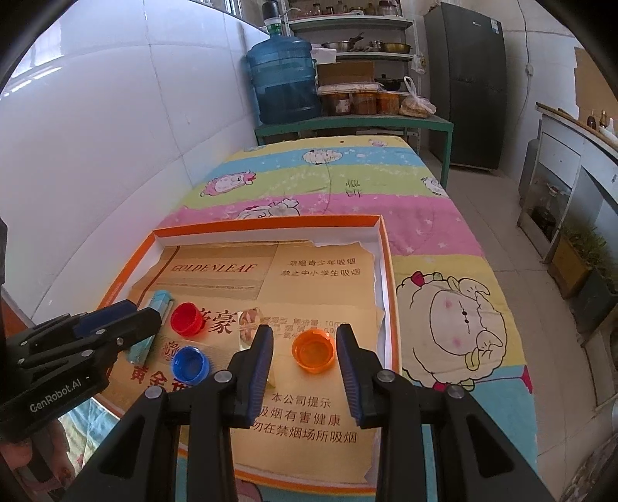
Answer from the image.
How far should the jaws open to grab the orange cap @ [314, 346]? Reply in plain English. Width-wise, the orange cap @ [314, 346] comes in at 1.2 in.
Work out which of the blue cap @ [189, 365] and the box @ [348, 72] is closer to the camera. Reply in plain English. Between the blue cap @ [189, 365] and the box @ [348, 72], the one more in the foreground is the blue cap.
